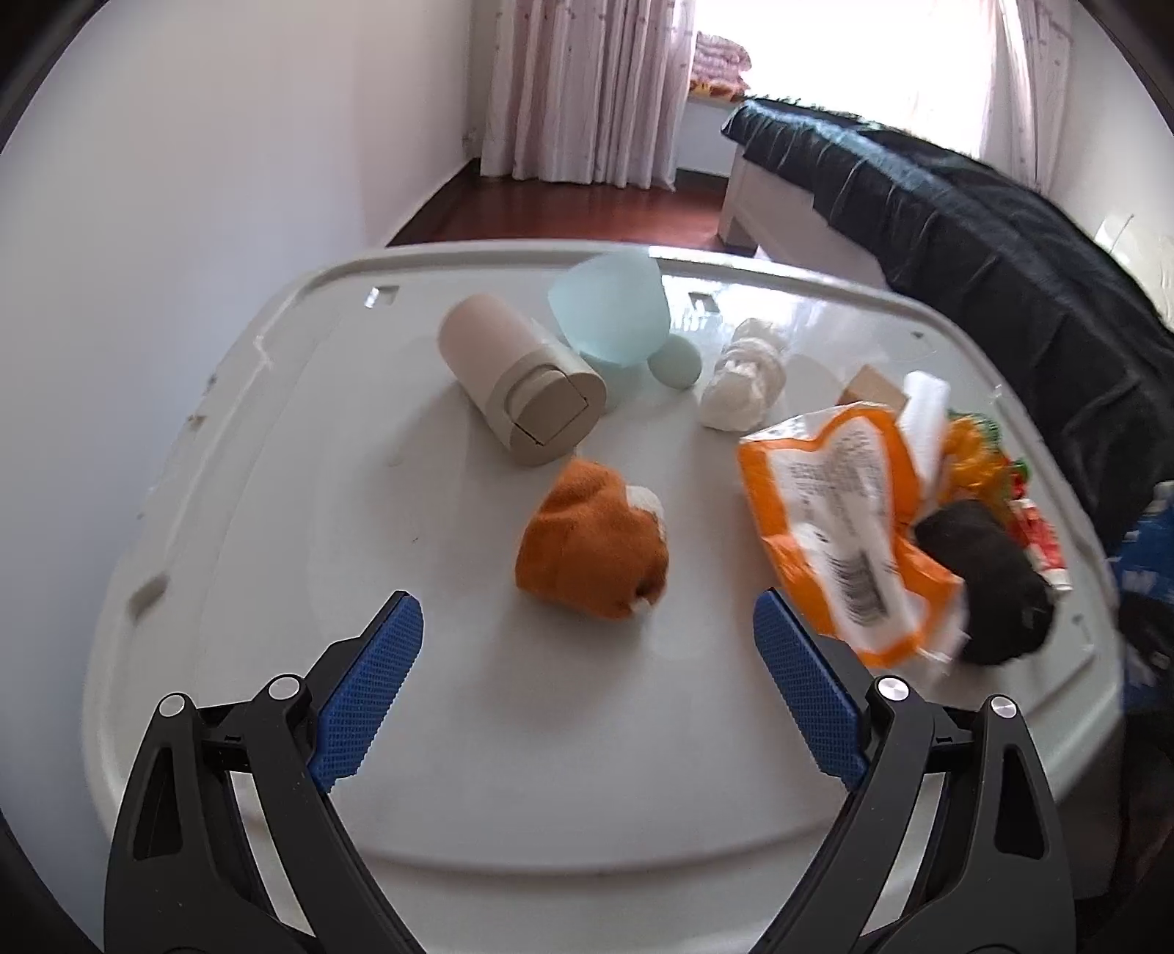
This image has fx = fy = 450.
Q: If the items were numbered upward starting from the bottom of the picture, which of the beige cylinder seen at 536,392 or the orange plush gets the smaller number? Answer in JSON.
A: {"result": "the orange plush"}
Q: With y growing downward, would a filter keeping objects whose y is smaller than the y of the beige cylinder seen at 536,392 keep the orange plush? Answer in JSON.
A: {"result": "no"}
